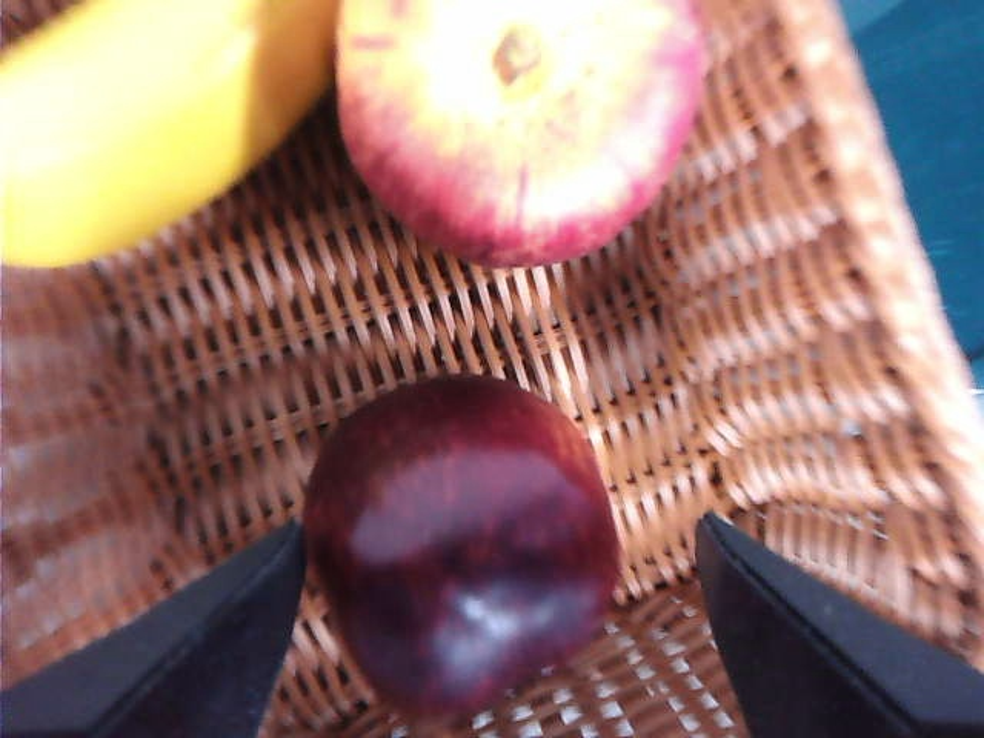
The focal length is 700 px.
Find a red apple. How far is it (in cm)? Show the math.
Location: (514, 123)
Opposite edges: (342, 133), (689, 133)
Apparent span = 689 - 342 = 347 px
Actual span ≈ 6.3 cm
Distance from the camera = focal length * actual span / apparent span = 700 * 6.3 / 347 = 12.7 cm
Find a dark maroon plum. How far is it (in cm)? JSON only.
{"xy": [463, 563], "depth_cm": 11.7}
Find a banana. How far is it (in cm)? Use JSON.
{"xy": [139, 123], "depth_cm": 12.4}
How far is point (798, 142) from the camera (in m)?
0.14
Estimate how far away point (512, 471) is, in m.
0.12
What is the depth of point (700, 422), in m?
0.18
